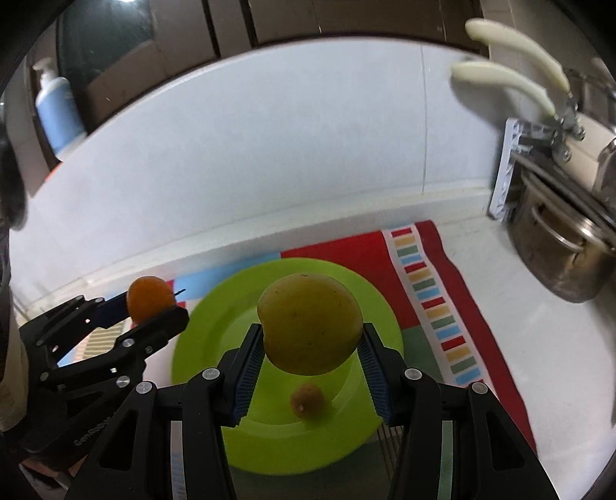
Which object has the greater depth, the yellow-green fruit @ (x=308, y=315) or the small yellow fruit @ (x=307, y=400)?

The small yellow fruit

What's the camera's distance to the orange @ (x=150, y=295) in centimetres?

12.8 centimetres

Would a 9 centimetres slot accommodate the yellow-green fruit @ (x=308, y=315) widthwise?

Yes

